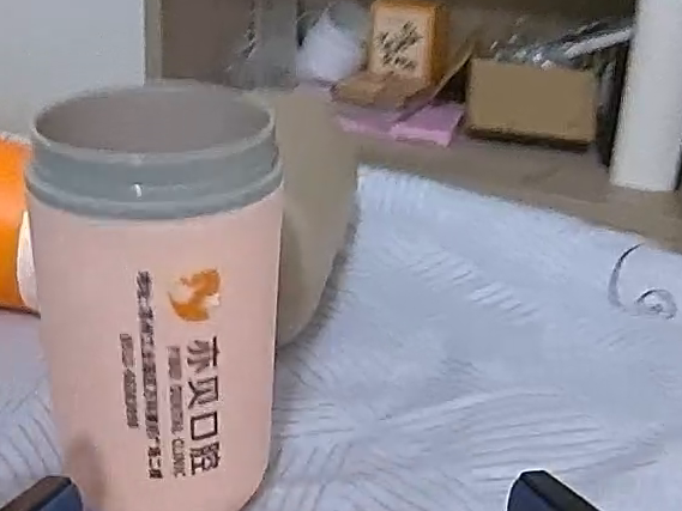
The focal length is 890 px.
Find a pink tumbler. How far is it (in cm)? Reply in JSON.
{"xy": [156, 200], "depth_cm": 18.6}
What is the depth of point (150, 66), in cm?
78.0
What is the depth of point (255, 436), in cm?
23.6
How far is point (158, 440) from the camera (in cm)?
21.7
